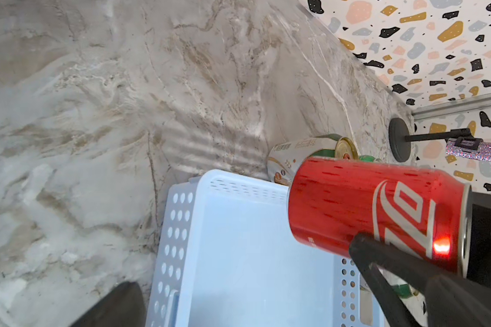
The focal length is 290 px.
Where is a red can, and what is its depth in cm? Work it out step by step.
Pixel: (403, 205)
Edge pixels: (289, 196), (470, 226)
Apparent span = √((470 - 289)² + (226 - 196)²) = 183 px
Real span ≈ 11.0 cm
Distance = focal length · real span / apparent span = 290 · 11.0 / 183 = 17.4 cm
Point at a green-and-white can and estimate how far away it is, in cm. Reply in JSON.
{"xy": [333, 146], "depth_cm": 34.7}
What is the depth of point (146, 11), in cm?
31.6
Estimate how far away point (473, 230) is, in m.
0.181
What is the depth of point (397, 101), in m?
0.821
